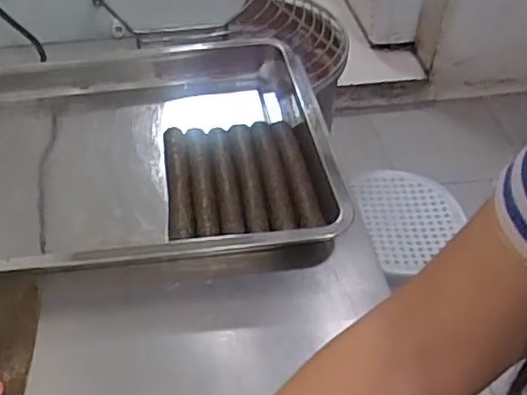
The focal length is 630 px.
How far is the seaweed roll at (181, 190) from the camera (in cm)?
76.4
